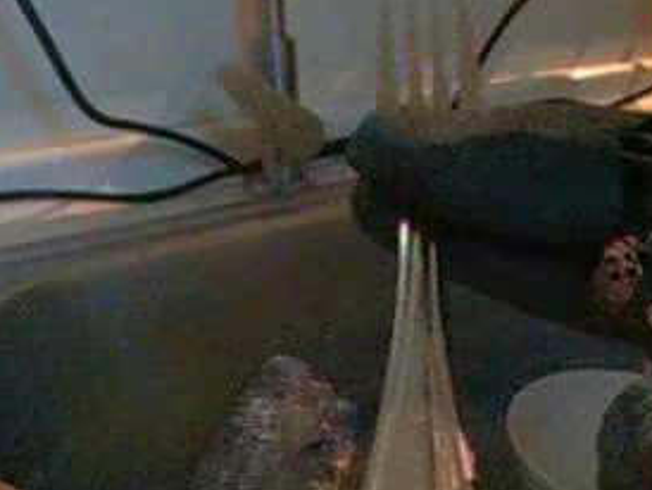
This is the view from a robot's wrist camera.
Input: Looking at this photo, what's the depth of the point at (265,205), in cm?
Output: 57.0
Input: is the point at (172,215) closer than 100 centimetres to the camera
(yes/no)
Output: Yes.
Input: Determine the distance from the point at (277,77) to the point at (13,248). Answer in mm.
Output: 181
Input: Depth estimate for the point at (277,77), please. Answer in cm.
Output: 58.1
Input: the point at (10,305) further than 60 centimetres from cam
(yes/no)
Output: No.
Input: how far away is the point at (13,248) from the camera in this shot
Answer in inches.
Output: 20.0
